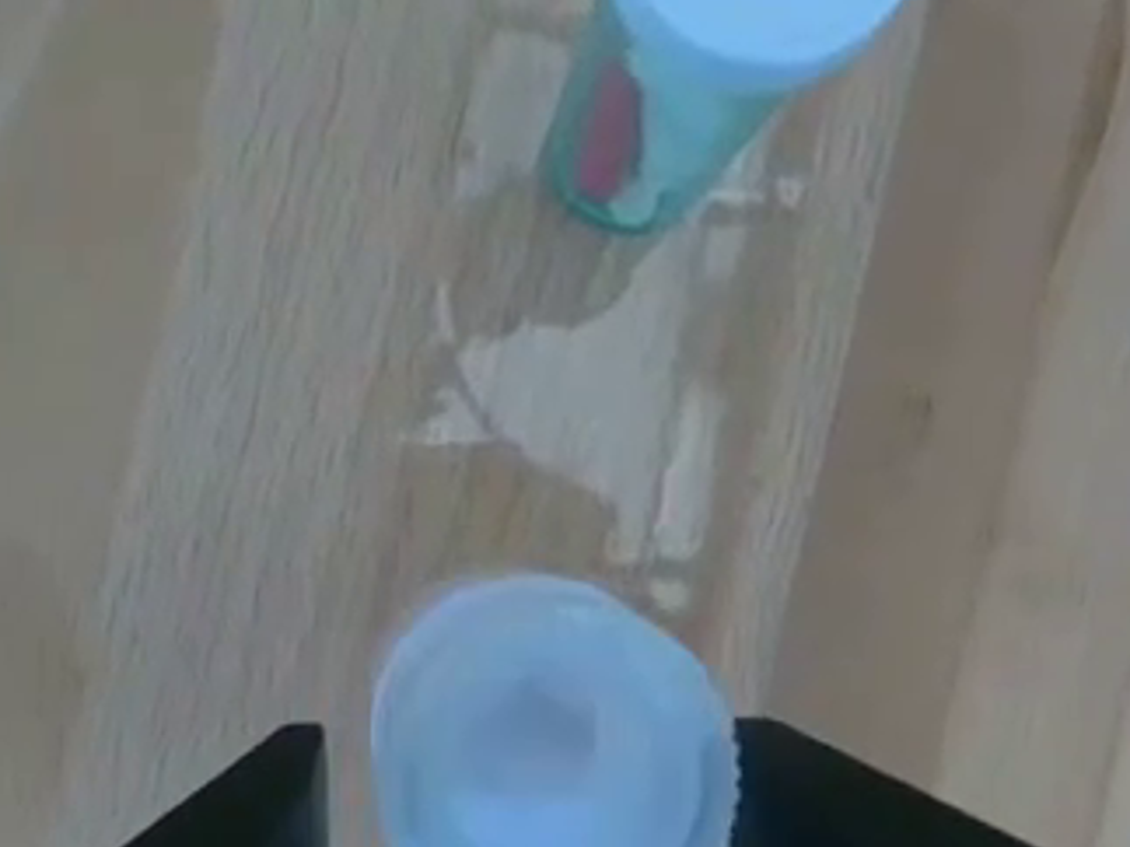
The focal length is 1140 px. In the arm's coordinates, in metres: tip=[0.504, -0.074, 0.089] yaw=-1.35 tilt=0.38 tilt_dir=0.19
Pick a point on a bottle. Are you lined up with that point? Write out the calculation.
Bottle: pixel (554, 733)
Spot straight below the gripper: (536, 777)
Error right in the image ≈ 0.001 m
Error up in the image ≈ 0.005 m
Image right, in the arm's axes = (cos(yaw), sin(yaw)) = (cos(-1.35), sin(-1.35)) = (0.219, -0.976)
Image up, in the arm's axes = (-sin(yaw), cos(yaw)) = (0.976, 0.219)
Move = error right · image right + error up · image up = 0.001 · (0.219, -0.976) + 0.005 · (0.976, 0.219) = (0.005, 0.000) m
New position = tip + move = (0.504, -0.074) + (0.005, 0.000) = (0.509, -0.074) m
Distance to move = √(0.005² + 0.000²) = 0.005 m
Lined up (within 0.02 m)? 0.005 < 0.02, so yes
